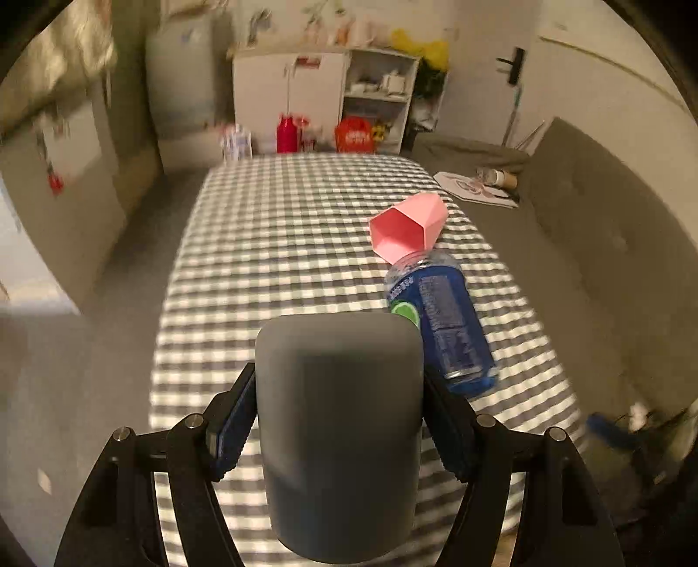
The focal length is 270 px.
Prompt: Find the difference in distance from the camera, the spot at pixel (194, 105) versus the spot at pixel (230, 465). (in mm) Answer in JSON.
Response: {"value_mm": 1092}

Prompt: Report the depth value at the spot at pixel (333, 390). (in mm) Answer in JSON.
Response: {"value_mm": 84}

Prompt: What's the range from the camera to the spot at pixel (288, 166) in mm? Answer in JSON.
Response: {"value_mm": 415}

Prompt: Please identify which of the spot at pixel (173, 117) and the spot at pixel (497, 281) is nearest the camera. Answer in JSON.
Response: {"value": "spot at pixel (497, 281)"}

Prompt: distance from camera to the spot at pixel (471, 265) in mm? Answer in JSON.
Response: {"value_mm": 298}

